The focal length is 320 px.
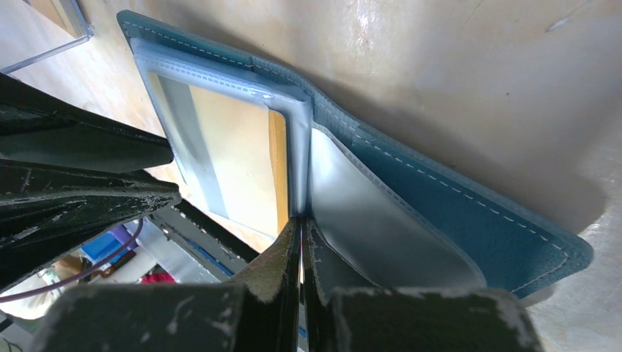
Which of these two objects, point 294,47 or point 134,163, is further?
point 134,163

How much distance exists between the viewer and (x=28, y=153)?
0.120m

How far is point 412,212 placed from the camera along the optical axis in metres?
0.092

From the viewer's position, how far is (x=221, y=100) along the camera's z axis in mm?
105

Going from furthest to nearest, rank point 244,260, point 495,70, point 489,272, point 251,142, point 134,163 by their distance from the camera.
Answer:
point 244,260 → point 134,163 → point 251,142 → point 489,272 → point 495,70

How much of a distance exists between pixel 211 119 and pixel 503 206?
0.315 feet

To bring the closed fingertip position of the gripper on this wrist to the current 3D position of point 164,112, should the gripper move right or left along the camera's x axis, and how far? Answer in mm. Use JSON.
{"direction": "left", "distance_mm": 55}

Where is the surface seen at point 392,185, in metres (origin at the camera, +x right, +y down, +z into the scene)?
(0.023, 0.002, 0.092)

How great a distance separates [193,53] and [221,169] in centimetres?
5.0

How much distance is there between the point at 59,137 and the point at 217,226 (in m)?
0.175

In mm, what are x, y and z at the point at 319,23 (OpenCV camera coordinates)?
(2, -39, 81)

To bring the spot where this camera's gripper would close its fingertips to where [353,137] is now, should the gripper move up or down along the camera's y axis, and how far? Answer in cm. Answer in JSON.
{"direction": "up", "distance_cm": 3.2}

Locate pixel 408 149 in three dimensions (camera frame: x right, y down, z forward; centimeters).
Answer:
(2.6, -0.8, 8.5)

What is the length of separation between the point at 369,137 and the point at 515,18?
0.137 ft

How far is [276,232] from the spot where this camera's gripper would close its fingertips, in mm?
15

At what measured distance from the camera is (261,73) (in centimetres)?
9.9

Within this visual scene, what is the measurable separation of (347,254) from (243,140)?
5.9 centimetres

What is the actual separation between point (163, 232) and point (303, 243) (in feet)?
1.281

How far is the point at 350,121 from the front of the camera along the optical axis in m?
0.089

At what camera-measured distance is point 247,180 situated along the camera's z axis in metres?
0.134

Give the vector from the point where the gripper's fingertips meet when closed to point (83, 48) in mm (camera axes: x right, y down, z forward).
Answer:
(-145, -105, 56)

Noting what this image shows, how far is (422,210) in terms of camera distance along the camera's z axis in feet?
0.297

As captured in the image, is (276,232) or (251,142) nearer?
(251,142)

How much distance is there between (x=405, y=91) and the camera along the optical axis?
0.077 meters

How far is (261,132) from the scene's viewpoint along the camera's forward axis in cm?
10.8

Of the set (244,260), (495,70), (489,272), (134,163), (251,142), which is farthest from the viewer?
(244,260)

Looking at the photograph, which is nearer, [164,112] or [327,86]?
[327,86]
